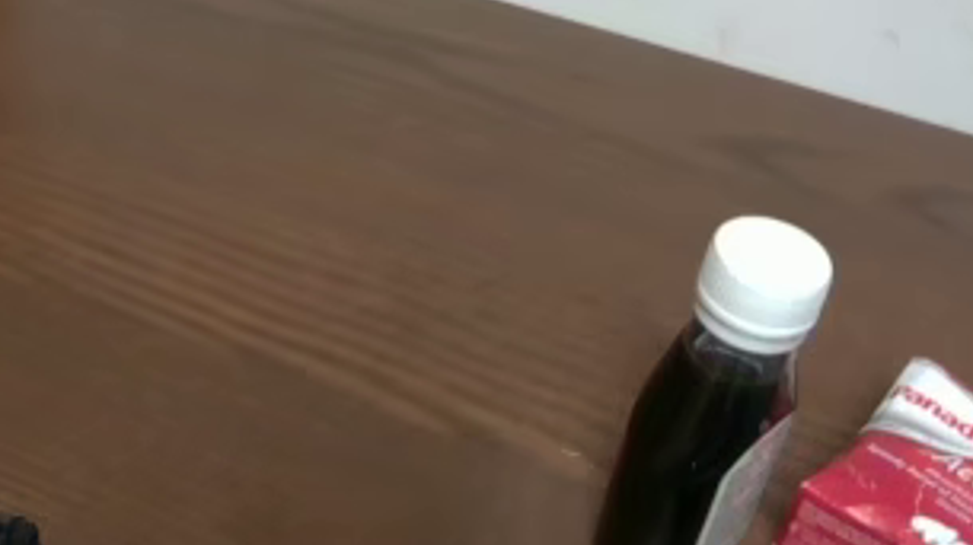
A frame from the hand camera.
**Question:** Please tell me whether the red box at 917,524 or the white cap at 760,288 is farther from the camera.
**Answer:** The red box.

